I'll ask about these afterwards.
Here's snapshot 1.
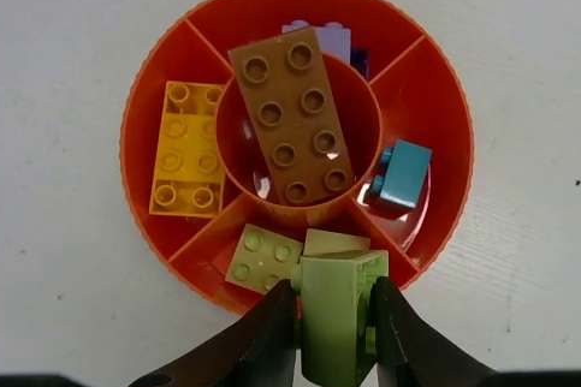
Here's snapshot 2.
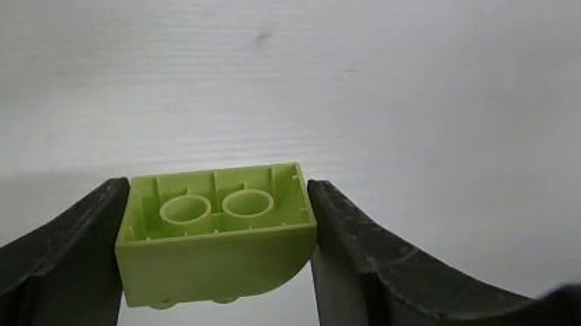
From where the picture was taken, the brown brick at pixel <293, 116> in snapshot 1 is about 17.4 centimetres away.
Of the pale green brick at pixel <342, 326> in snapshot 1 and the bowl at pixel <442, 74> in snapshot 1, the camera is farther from the bowl.
